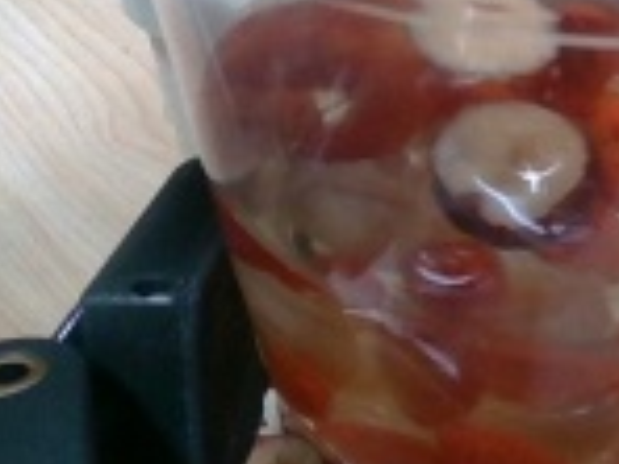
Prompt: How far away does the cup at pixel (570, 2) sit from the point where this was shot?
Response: ~5.2 cm

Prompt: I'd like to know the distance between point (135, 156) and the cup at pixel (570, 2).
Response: ~36.6 cm

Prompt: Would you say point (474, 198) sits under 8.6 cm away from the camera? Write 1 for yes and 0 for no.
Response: 1

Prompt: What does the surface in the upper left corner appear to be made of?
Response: Wood, or a wood-grain material.

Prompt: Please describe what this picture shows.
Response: A close-up view shows a transparent container or wrapping holding red and pale, rounded pieces that resemble food, beside a dark gripper part and above a light wood-grain surface.

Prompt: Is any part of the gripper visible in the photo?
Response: Yes, at the lower left.

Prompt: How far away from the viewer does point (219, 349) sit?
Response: ~7.8 cm

